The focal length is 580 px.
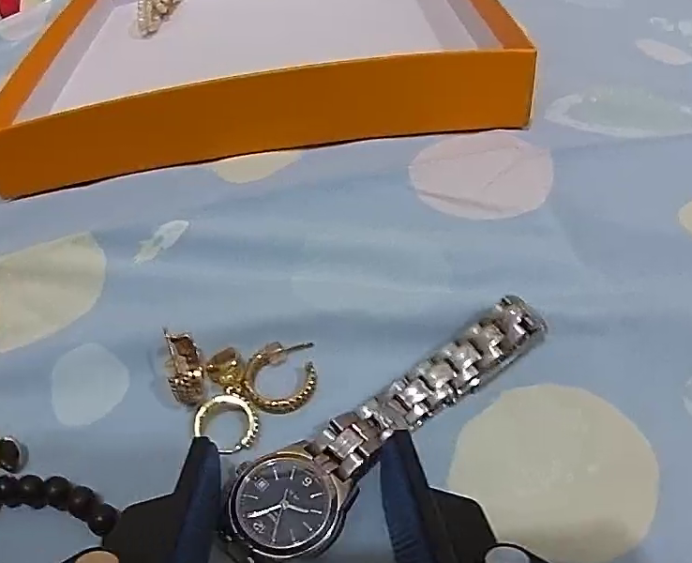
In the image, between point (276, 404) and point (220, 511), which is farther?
point (276, 404)

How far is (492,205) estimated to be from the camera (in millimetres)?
175

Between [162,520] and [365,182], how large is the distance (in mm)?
128

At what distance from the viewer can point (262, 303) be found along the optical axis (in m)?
0.16

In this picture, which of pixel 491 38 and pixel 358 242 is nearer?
pixel 358 242

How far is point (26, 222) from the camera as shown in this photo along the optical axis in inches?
7.61

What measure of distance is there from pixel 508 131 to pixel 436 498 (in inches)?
5.79

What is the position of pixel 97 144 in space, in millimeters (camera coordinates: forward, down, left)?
(190, -50, 88)

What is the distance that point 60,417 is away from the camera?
0.459 feet

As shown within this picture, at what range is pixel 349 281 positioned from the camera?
159 mm

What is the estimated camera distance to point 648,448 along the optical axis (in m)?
0.12

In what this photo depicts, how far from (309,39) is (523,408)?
0.21m

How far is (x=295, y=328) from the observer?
15.1 cm

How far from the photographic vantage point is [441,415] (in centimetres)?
13.2

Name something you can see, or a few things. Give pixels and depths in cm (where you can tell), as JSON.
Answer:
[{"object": "black bead bracelet", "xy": [37, 493]}, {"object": "silver watch", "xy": [286, 508], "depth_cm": 11.1}, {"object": "orange box", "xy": [261, 121], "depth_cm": 19.2}]

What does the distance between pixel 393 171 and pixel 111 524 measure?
0.444ft

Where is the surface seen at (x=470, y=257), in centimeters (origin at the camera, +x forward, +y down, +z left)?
(16.1, -0.7, -3.5)

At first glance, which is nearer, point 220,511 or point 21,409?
point 220,511
